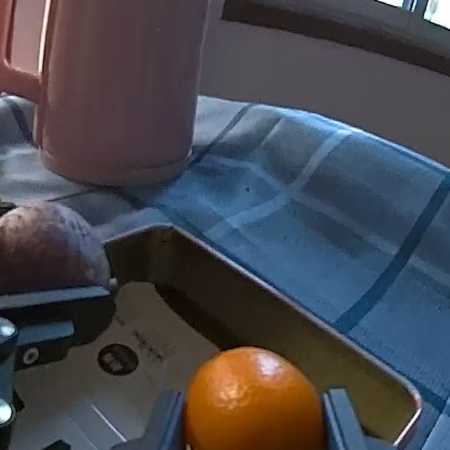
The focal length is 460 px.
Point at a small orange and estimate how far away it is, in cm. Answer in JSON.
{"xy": [252, 417], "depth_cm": 10.2}
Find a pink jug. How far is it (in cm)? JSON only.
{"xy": [126, 14], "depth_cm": 28.0}
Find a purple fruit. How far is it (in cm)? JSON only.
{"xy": [42, 247], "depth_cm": 12.9}
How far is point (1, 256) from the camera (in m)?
0.12
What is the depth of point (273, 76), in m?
1.12
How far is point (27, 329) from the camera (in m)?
0.11
